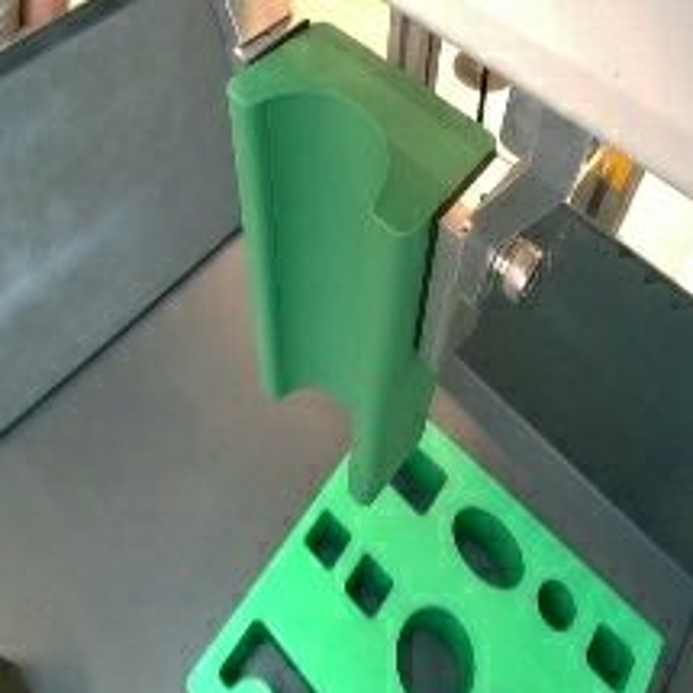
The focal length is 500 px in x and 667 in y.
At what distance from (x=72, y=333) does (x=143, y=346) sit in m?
0.067

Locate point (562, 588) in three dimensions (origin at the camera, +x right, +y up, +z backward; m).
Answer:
(0.153, -0.129, -0.359)

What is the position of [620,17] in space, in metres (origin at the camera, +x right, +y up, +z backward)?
(0.033, 0.030, -0.063)

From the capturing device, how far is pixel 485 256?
10.5cm

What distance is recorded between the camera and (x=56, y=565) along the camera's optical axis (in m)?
0.403

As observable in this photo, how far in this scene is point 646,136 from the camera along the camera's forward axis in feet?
0.218

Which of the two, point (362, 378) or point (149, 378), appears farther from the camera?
point (149, 378)

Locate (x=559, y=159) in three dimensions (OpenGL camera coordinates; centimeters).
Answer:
(3.7, 2.4, -8.9)

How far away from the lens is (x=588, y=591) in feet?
1.166

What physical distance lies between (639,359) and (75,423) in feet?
1.566

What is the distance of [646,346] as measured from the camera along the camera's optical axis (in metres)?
0.356

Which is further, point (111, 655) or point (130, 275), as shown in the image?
point (130, 275)

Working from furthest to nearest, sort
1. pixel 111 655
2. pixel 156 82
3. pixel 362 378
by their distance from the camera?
pixel 156 82, pixel 111 655, pixel 362 378

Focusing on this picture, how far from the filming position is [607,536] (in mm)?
423

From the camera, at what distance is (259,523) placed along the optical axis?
423 mm

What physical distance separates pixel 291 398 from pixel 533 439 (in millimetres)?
224

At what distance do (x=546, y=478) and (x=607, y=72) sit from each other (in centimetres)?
42.0

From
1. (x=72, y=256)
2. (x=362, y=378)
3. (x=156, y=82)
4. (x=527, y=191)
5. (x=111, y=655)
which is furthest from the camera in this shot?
(x=156, y=82)

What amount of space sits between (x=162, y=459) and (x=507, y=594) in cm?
30.0

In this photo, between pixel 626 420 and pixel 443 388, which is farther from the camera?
pixel 443 388

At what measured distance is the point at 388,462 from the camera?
0.524ft

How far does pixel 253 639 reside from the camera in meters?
0.356

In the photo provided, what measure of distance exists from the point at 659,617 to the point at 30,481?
533mm
